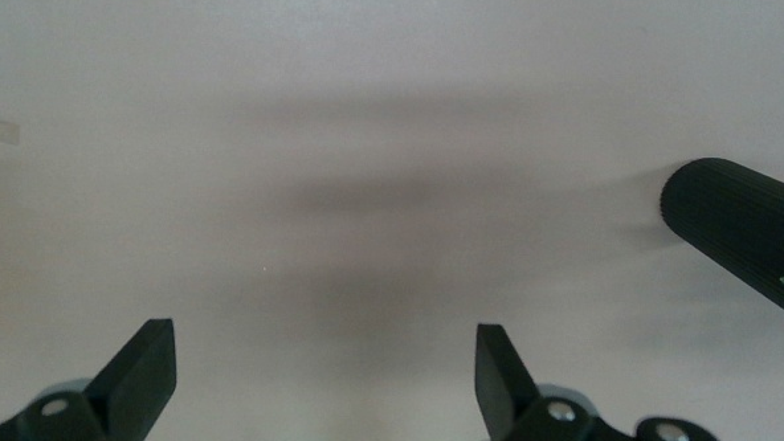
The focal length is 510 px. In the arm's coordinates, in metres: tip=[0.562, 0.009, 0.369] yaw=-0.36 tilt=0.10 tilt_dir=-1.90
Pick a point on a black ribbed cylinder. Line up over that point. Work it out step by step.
Black ribbed cylinder: pixel (733, 224)
Going straight down, the gripper lands at: (347, 126)
Error right in the image: about 0.339 m
Error up in the image: about -0.075 m
Image right, in the arm's axes = (cos(yaw), sin(yaw)) = (cos(-0.36), sin(-0.36)) = (0.936, -0.352)
Image up, in the arm's axes = (-sin(yaw), cos(yaw)) = (0.352, 0.936)
Move = error right * image right + error up * image up = 0.339 * (0.936, -0.352) + (-0.075) * (0.352, 0.936) = (0.291, -0.190) m
Goal = tip + move = (0.562, 0.009) + (0.291, -0.190) = (0.853, -0.181) m
Length of the move = sqrt(0.291^2 + (-0.190)^2) = 0.348 m
Lined up to begin with (within 0.02 m)? 0.348 >= 0.02, so no
